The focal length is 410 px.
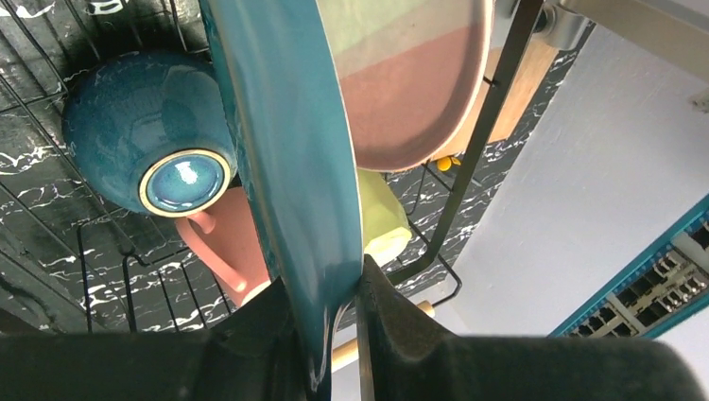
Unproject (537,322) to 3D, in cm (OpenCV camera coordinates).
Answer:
(38.0, 25.3, 85.0)

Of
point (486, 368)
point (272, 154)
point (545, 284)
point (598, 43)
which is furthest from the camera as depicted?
point (545, 284)

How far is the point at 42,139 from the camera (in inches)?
11.37

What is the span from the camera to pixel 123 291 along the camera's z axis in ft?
1.510

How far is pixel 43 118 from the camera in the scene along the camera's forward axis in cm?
27.8

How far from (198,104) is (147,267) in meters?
0.271

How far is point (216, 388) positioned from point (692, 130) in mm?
643

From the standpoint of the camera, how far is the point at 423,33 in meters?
0.175

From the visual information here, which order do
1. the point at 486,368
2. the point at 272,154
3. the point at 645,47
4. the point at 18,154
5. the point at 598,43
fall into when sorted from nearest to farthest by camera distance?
the point at 486,368 < the point at 272,154 < the point at 18,154 < the point at 645,47 < the point at 598,43

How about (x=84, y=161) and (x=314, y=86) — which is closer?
(x=314, y=86)

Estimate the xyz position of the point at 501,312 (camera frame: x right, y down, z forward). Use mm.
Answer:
(338, 259, 943)

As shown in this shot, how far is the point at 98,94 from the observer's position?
24.0 centimetres

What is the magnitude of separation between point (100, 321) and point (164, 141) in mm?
356

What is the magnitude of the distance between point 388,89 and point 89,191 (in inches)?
11.03

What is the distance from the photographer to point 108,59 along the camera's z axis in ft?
0.897

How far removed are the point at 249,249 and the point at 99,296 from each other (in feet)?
0.736

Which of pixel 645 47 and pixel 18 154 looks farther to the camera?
pixel 645 47

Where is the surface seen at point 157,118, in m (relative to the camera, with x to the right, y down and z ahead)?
(-0.119, -0.049, 0.243)

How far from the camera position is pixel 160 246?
1.433ft

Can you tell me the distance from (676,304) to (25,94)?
428 millimetres

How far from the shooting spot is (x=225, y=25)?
9.2 cm

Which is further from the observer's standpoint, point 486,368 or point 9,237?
point 9,237

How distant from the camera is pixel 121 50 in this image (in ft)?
0.900
